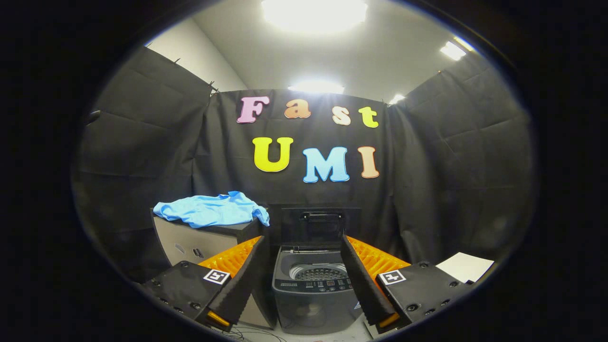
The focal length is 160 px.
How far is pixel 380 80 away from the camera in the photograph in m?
2.225

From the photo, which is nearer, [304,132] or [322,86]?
[304,132]

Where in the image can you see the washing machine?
[314,294]

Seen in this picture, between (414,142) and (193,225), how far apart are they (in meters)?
1.445

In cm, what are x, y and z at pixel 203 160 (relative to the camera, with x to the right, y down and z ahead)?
(-76.5, -14.1, 95.2)

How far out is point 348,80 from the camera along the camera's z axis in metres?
2.399

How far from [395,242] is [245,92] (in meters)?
2.047

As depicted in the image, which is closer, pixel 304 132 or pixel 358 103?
pixel 304 132

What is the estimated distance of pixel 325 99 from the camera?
1.320 metres

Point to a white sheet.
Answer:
[465,266]

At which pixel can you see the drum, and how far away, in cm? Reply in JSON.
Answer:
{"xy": [319, 273], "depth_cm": 51.8}

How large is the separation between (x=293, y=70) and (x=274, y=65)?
1.246ft

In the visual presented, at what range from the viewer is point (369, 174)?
47.63 inches

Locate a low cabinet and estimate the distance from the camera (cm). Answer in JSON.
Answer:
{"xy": [189, 242], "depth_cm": 31.9}

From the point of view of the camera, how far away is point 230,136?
1.067m

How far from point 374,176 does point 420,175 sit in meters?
0.393

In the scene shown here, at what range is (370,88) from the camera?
8.326 ft

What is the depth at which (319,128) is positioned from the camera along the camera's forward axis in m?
1.234

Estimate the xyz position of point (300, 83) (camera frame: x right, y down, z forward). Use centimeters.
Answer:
(-15.4, -218.4, 262.5)

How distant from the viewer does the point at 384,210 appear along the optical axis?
1.182 m

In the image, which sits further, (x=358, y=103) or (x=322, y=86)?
(x=322, y=86)
